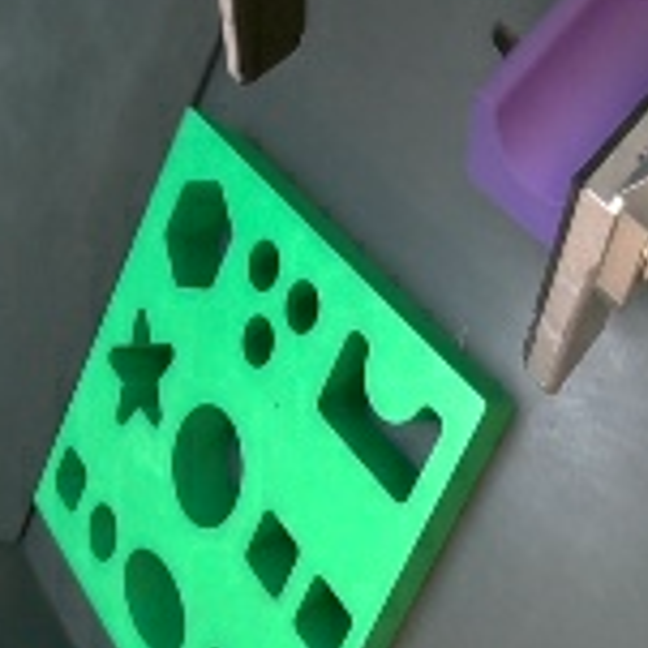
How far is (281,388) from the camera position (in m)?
0.363

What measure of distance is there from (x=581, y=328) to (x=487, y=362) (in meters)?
0.237

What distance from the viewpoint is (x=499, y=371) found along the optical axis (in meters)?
0.352

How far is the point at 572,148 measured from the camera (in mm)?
244

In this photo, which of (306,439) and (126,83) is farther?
(126,83)

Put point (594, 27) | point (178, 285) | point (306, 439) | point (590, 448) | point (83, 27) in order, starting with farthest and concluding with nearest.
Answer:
point (83, 27), point (178, 285), point (306, 439), point (590, 448), point (594, 27)

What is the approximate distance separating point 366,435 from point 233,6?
0.235m

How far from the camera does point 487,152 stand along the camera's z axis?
248 mm

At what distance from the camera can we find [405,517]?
0.322 metres

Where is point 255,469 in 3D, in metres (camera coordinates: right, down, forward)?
(-0.037, 0.060, 0.369)

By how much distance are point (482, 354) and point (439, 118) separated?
0.104 meters

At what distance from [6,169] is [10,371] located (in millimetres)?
114

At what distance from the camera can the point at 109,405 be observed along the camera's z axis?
1.417 feet

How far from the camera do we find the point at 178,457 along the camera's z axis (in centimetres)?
40.6

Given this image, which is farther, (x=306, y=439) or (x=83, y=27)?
(x=83, y=27)

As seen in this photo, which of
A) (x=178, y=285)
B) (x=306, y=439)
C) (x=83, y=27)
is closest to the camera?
(x=306, y=439)

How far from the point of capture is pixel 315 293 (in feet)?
1.253

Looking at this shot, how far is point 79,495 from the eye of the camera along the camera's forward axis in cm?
46.3

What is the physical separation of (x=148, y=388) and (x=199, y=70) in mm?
165

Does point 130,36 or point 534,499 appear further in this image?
point 130,36

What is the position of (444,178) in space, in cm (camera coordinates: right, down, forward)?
(6.8, -6.2, 37.5)

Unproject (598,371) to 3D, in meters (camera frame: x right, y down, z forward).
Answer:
(0.136, 0.018, 0.326)

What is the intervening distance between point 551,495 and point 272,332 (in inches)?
6.60
